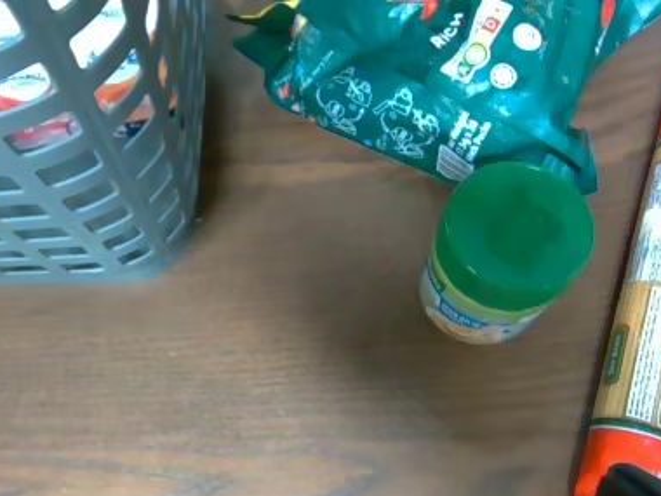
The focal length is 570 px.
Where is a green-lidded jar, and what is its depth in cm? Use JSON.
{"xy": [515, 235], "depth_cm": 24.9}
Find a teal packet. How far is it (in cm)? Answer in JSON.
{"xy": [440, 79], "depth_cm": 29.2}
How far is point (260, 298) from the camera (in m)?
0.34
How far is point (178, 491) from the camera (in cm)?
30.2
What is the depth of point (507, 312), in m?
0.26
